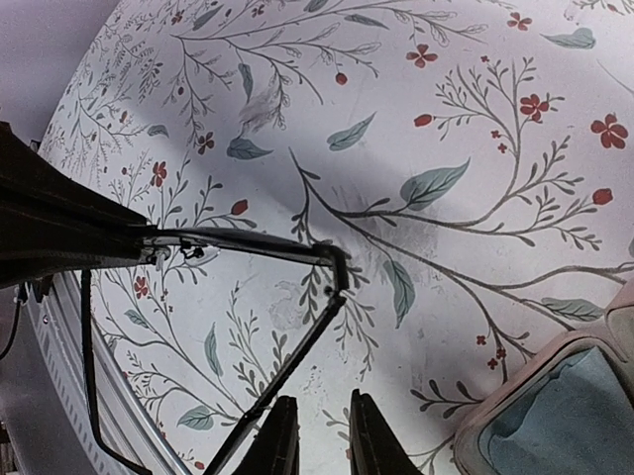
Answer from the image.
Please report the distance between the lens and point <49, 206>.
Estimated at 0.079 m.
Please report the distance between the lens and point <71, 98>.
Estimated at 0.343 m.
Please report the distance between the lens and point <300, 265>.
Estimated at 0.152 m.
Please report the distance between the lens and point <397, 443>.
Estimated at 0.064 m.
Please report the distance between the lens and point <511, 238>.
Estimated at 0.115 m.
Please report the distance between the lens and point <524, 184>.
Estimated at 0.115 m.
